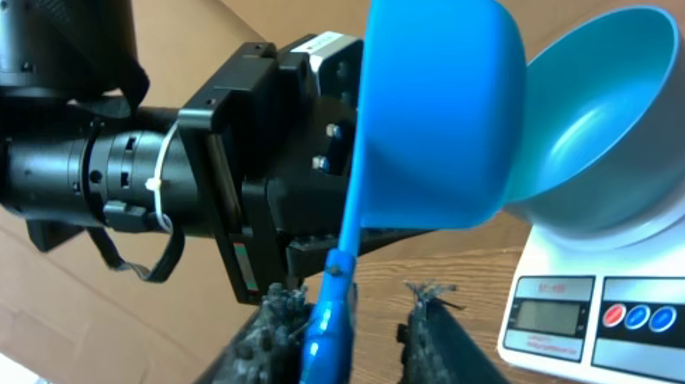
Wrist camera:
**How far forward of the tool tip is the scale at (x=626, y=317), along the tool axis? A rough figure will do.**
13 centimeters

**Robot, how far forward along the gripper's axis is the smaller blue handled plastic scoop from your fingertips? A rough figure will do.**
5 centimeters

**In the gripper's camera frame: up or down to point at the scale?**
down

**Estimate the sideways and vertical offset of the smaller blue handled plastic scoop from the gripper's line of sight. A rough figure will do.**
2 centimeters right and 4 centimeters up

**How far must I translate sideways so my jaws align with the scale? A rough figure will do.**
15 centimeters right

